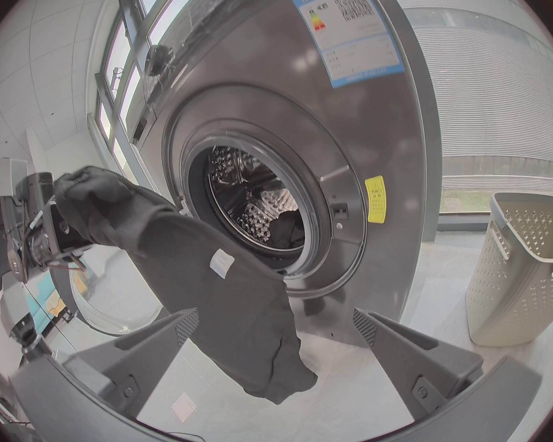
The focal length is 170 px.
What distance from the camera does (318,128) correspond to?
0.511ft

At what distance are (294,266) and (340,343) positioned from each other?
0.352 m

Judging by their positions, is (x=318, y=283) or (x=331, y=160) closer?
(x=331, y=160)

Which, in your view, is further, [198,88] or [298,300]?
[298,300]

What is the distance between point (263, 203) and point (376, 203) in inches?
20.35

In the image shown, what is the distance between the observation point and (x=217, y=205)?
0.449 metres

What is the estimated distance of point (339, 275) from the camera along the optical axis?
0.860 ft

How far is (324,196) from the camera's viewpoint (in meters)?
0.204

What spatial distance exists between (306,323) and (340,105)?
516mm

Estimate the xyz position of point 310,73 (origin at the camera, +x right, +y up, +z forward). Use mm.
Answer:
(33, 137, 124)

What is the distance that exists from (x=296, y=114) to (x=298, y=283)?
30.6 centimetres

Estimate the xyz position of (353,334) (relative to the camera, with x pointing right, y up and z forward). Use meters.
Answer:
(0.201, -0.293, 0.356)

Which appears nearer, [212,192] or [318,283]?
[318,283]

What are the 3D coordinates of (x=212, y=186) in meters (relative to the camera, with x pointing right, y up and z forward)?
(-0.173, 0.095, 0.430)

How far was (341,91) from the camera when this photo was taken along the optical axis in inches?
4.83

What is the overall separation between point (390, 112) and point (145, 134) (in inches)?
18.30

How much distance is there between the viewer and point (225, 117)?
0.656ft

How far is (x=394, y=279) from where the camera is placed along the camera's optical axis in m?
0.204

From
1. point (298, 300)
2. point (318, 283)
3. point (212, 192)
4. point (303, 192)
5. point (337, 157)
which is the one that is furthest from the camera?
point (212, 192)

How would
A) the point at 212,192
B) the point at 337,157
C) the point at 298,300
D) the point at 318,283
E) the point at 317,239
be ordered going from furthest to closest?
1. the point at 212,192
2. the point at 298,300
3. the point at 318,283
4. the point at 317,239
5. the point at 337,157

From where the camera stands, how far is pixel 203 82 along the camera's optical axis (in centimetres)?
17.3

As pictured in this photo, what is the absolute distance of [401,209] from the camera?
15.3 centimetres

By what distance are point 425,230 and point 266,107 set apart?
234 millimetres
